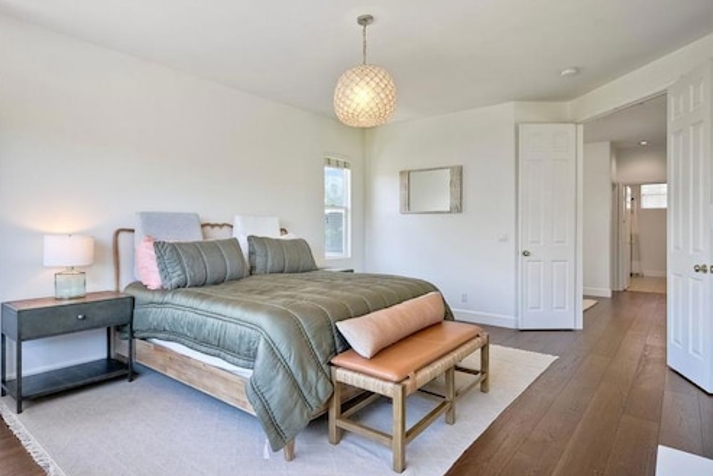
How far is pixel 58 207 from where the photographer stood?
10.1 feet

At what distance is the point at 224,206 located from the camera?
4.34m

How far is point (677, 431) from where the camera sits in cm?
257

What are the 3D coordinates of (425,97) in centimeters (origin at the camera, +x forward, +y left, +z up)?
(482, -78, 161)

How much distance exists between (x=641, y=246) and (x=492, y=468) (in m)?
9.30

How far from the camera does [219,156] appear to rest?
169 inches

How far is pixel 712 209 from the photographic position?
61.4 inches

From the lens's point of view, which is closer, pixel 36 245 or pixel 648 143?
pixel 36 245

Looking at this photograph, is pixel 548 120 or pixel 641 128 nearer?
pixel 548 120

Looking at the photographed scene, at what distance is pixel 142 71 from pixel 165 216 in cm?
130

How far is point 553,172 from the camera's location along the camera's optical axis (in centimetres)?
497

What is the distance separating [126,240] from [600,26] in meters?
4.11

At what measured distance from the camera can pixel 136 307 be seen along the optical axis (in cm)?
309

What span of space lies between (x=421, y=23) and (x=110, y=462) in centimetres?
332

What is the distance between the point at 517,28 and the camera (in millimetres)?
3145

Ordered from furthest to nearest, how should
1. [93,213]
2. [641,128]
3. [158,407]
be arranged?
[641,128]
[93,213]
[158,407]

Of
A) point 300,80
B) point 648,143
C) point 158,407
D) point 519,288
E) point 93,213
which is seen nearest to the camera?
point 158,407

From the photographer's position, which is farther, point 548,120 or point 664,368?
point 548,120

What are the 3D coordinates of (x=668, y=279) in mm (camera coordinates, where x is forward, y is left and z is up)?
(3681, -2585, -346)

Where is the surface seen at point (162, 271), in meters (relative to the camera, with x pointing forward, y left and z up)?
(3.08, 1.48, -0.25)

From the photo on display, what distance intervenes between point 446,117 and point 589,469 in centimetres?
431

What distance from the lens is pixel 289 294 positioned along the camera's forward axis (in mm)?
2802

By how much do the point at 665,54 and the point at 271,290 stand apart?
3.84 metres
